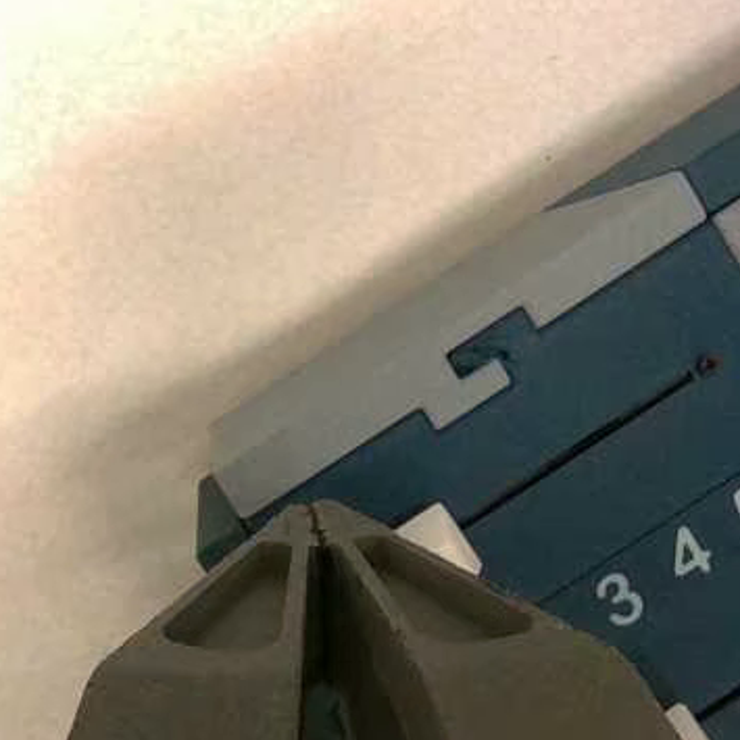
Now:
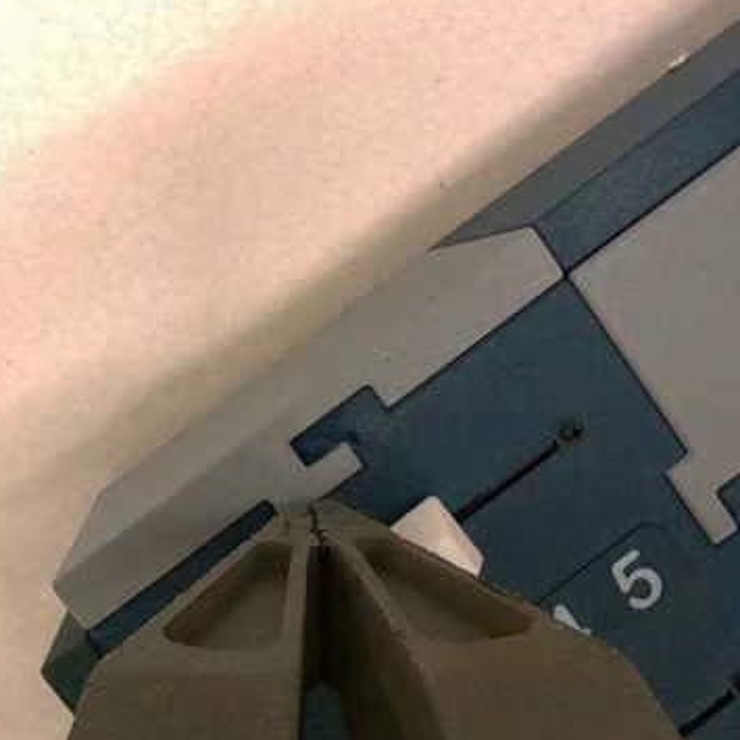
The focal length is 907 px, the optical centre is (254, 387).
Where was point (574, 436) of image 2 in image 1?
[708, 368]
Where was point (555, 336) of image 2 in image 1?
[696, 273]
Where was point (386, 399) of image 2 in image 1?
[537, 320]
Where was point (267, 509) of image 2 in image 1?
[419, 419]
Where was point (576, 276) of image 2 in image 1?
[719, 219]
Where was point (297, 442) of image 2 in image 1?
[452, 355]
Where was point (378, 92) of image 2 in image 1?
[496, 65]
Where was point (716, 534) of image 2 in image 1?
out of view
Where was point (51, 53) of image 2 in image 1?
[191, 5]
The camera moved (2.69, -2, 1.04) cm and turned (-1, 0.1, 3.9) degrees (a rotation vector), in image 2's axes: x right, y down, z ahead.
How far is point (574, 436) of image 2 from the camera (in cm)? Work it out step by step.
Same point in image 1: (708, 368)
Lens distortion: small
Without the rotation = (708, 368) rotated by (1, -0.1, -3.9) degrees = (704, 321)
Disparity in x = 704 - 574 = 130 px
Pixels from centre = 704 - 254 = 450 px
Depth = (focal length × move right - pixels from centre × move ahead) / disparity = (907 × 2.69 - 450 × 1.04) / 130 = (2439.83 - 468) / 130 = 1971.83 / 130 = 15.2 cm
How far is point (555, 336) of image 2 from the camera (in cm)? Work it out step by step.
Same point in image 1: (696, 273)
Lens distortion: small
Without the rotation = (696, 273) rotated by (1, -0.1, -3.9) degrees = (686, 227)
Disparity in x = 686 - 555 = 131 px
Pixels from centre = 686 - 254 = 432 px
Depth = (focal length × move right - pixels from centre × move ahead) / disparity = (907 × 2.69 - 432 × 1.04) / 131 = (2439.83 - 449.28) / 131 = 1990.55 / 131 = 15.2 cm
